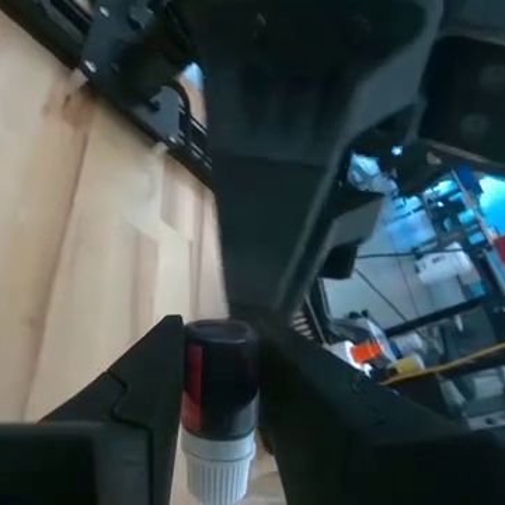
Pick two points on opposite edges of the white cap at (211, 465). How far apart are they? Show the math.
Real size: about 1.4 cm
Opposite edges: (187, 465), (248, 465)
Size in pixels = 248 - 187 = 61 px
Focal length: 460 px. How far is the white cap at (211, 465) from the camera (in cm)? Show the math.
Depth = focal length * real size / size in pixels = 460 * 1.4 / 61 = 10.6 cm
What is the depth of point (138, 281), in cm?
37.1
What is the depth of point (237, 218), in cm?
10.8
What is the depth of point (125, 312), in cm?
34.5
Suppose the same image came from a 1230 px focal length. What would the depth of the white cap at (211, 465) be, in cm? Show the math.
Depth = focal length * real size / size in pixels = 1230 * 1.4 / 61 = 28.2 cm
